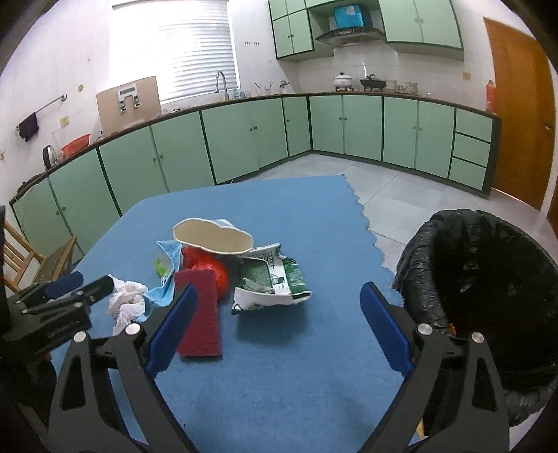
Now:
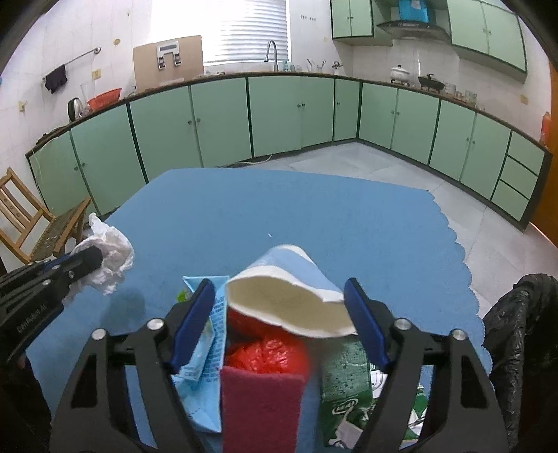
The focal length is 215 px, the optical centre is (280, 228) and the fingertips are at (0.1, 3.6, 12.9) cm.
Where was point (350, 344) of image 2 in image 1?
[257, 268]
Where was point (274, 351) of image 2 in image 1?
[203, 264]
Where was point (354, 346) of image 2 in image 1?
[260, 269]
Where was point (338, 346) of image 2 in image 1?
[249, 269]
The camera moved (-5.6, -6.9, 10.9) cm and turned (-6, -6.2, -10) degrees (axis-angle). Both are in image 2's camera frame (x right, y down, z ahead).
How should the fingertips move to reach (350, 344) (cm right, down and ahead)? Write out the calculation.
Match in image 1: (257, 268)
Lens distortion: too large to triangulate
Estimated depth ≈ 13.5 cm
Right of the camera ≈ 5.1 cm
Down from the camera ≈ 8.5 cm
From the fingertips = (right, down, depth) − fingertips = (5.1, 8.5, 13.5) − (0.1, 3.6, 12.9) = (5.0, 4.9, 0.6) cm
Is that point where the fingertips would close? no
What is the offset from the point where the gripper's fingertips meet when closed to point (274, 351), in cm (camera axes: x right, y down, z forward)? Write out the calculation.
Match in image 1: (203, 264)
Lens distortion: too large to triangulate
Estimated depth ≈ 11.2 cm
Right of the camera ≈ -0.3 cm
Down from the camera ≈ 7.3 cm
From the fingertips = (right, down, depth) − fingertips = (-0.3, 7.3, 11.2) − (0.1, 3.6, 12.9) = (-0.4, 3.7, -1.7) cm
Is that point where the fingertips would close? no
